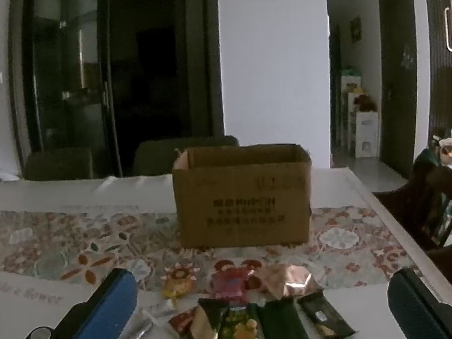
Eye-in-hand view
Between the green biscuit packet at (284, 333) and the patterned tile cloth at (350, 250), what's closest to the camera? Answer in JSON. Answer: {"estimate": "green biscuit packet"}
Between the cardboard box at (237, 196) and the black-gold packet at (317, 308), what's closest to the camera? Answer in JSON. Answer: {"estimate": "black-gold packet"}
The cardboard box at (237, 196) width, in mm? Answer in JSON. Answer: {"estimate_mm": 223}
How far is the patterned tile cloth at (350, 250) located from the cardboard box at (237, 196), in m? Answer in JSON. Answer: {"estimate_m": 0.214}
